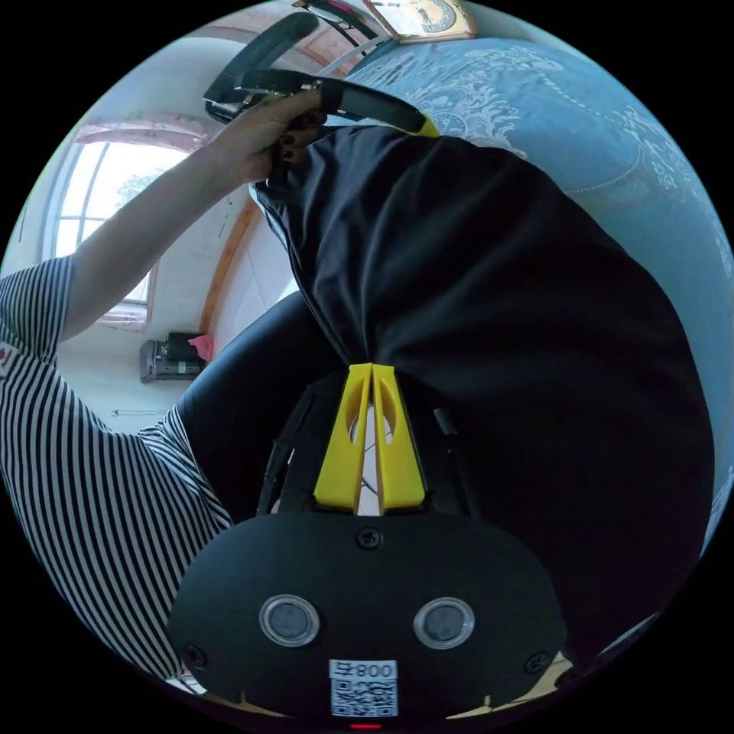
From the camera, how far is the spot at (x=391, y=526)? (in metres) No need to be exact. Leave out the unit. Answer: 0.05
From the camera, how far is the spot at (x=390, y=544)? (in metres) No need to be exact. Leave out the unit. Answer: 0.04
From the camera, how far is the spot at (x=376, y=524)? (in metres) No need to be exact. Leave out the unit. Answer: 0.05
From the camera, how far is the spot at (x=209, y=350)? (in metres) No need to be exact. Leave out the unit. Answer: 3.07
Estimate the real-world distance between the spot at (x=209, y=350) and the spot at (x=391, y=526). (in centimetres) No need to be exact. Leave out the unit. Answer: 413
